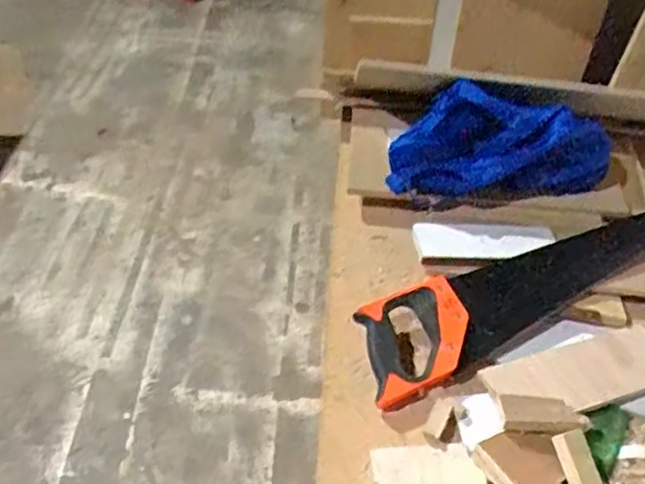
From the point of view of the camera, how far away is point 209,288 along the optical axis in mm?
1812

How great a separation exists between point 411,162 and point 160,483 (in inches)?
40.10

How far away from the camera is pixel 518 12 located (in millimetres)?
1626

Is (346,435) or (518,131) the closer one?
(346,435)

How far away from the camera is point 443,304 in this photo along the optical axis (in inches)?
28.87

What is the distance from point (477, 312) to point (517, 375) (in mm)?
100

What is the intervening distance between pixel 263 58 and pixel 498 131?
66.58 inches

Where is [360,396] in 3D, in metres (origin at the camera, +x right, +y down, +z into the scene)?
(0.042, 0.170, 0.700)

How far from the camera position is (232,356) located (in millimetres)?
1697

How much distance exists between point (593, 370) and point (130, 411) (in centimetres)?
120.5

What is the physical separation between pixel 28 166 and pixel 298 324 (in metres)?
1.120

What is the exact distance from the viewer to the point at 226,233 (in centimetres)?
191.3

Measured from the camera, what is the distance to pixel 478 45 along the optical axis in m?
1.718

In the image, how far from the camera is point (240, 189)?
2064mm

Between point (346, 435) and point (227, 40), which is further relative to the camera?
point (227, 40)

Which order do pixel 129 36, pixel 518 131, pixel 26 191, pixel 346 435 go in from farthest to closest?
pixel 129 36, pixel 26 191, pixel 518 131, pixel 346 435

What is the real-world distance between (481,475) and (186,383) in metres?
1.152

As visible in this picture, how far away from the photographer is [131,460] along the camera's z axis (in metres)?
1.498

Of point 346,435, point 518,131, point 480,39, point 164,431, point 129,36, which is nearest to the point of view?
point 346,435

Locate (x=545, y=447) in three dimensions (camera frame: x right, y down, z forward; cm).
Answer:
(22.0, 20.2, 62.7)

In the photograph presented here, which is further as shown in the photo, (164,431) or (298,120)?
(298,120)

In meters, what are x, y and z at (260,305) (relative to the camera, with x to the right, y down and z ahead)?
(-0.173, 0.178, 1.771)

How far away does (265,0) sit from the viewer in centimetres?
239.6
